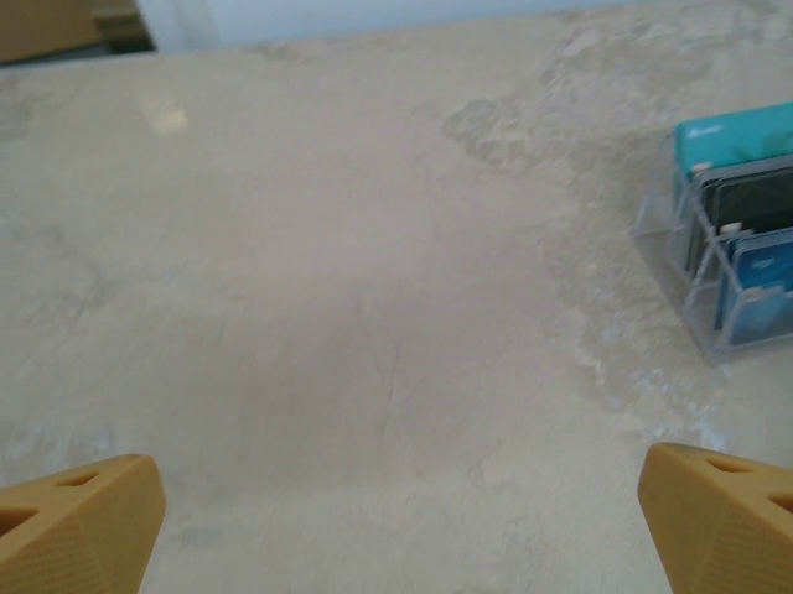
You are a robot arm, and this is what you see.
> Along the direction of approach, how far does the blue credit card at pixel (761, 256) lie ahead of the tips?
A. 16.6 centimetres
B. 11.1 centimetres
A
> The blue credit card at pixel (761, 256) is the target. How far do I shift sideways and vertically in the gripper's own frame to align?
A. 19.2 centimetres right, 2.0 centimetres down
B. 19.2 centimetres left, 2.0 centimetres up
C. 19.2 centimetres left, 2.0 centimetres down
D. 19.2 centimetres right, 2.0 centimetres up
A
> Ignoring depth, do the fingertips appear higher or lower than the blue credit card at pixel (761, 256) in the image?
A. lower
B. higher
A
